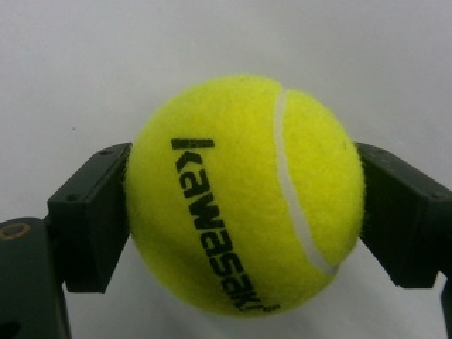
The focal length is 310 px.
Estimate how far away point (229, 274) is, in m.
0.073
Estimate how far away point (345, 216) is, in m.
0.074
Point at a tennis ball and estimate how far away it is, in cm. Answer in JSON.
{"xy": [243, 184], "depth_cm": 6.7}
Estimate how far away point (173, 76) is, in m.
0.123
